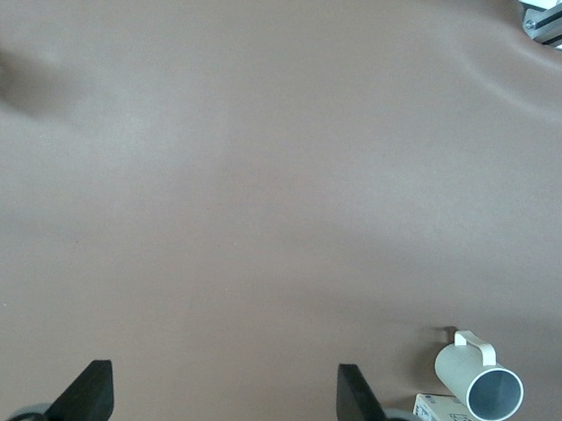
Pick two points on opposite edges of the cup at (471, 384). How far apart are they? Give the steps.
Real size ≈ 7.5 cm
Endpoints: (458, 397), (496, 362)
Size in pixels = √((496 - 458)² + (397 - 362)²) = 52 px
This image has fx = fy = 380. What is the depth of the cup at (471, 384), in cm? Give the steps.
Depth = focal length × real size / size in pixels = 380 × 7.5 / 52 = 54.8 cm
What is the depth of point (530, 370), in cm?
63.8
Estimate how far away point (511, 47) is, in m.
0.555
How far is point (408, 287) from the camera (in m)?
0.608
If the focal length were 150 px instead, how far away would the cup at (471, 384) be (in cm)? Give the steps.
Depth = focal length × real size / size in pixels = 150 × 7.5 / 52 = 21.6 cm
